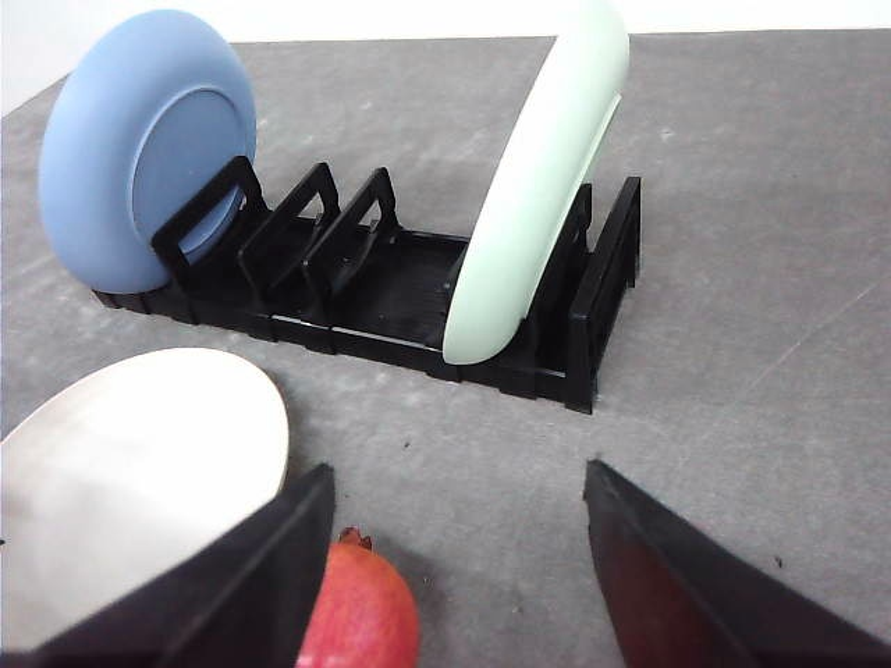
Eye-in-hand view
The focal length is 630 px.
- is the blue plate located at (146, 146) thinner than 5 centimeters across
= No.
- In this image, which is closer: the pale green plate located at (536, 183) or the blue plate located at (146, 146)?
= pale green plate
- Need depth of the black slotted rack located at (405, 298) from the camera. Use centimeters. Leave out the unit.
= 44
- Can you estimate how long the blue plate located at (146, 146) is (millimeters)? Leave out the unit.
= 180
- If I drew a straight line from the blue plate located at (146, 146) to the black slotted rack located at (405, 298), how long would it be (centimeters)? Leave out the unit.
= 19
